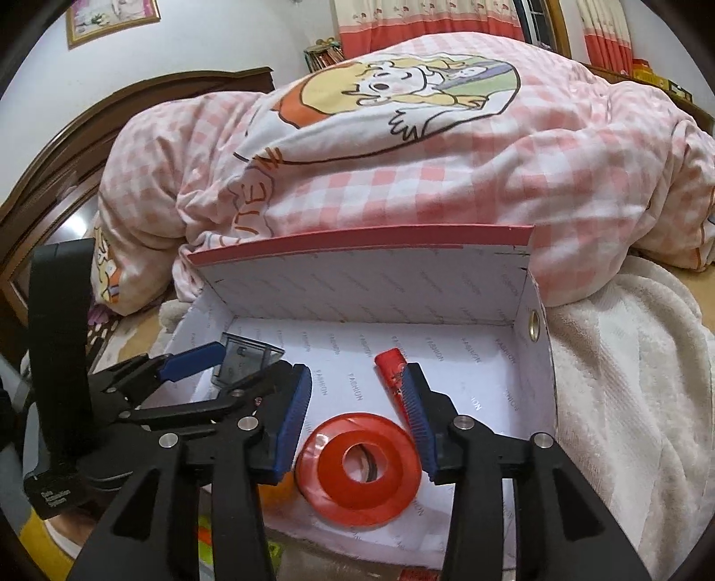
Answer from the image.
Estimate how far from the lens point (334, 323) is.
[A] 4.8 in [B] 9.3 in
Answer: [B]
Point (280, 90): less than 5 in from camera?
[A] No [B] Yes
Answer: [A]
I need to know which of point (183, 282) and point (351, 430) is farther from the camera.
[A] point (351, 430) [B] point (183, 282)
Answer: [B]
